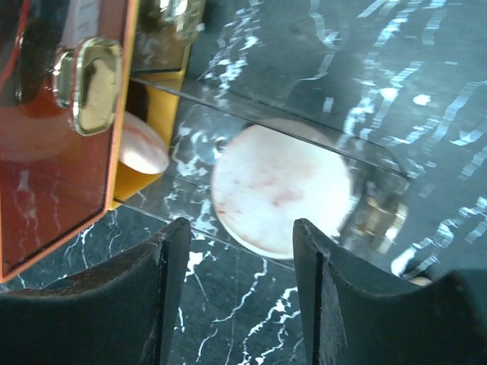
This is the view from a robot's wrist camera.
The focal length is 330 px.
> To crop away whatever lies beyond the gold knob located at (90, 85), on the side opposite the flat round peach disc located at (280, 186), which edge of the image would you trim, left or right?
left
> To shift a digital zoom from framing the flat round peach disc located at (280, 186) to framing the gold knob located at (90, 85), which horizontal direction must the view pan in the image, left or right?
left
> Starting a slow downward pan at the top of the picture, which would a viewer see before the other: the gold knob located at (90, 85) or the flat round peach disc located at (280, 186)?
the gold knob
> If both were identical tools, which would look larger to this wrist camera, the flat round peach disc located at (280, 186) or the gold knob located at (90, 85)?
the gold knob
